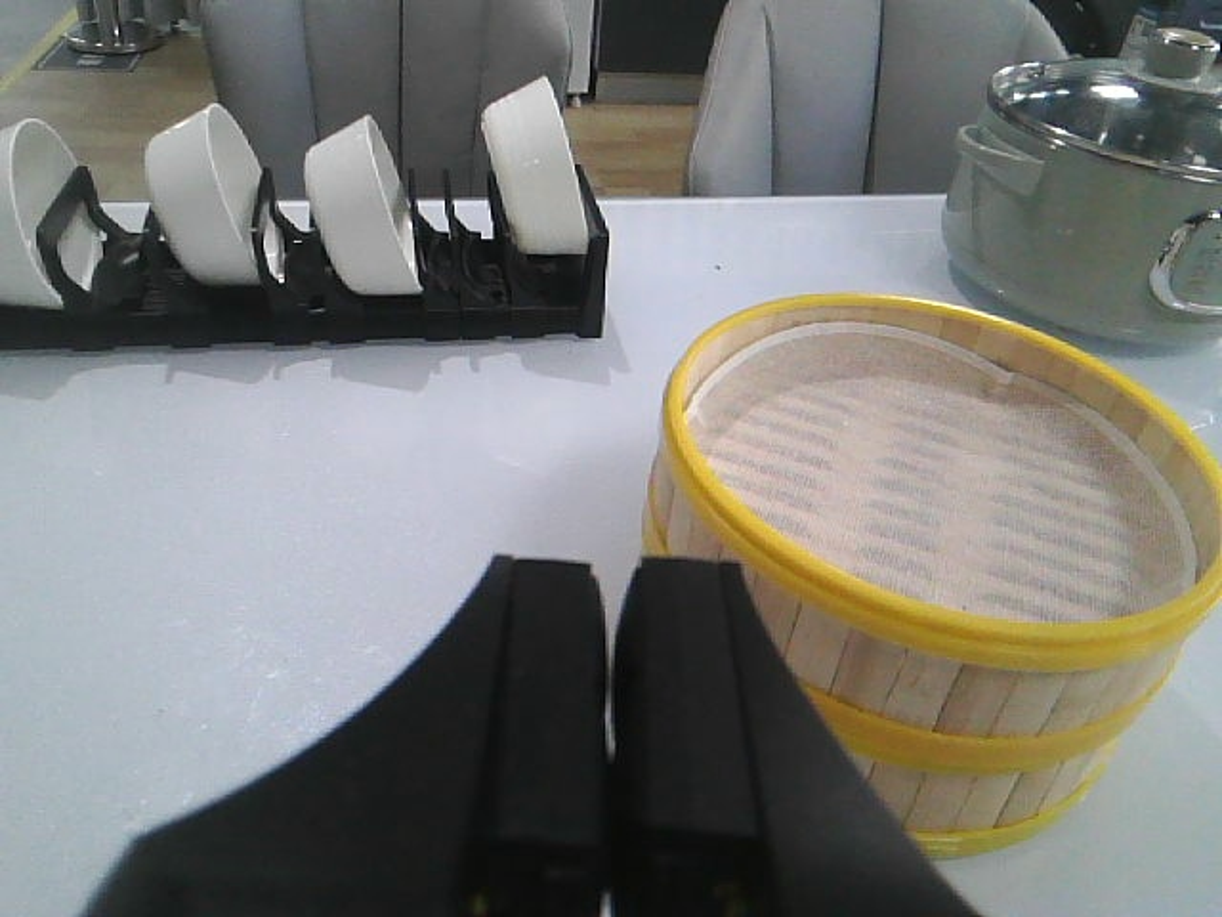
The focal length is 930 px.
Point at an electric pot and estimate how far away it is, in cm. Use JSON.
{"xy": [1083, 201], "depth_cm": 64.0}
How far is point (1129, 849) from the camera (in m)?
0.375
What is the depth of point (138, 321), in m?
0.585
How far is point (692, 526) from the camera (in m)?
0.351
